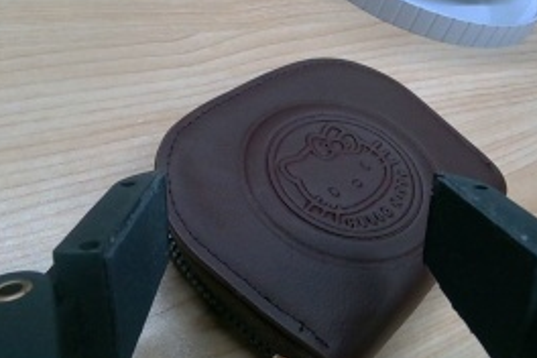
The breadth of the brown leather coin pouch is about 8.5 cm.
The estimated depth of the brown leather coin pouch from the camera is 13.5 cm.
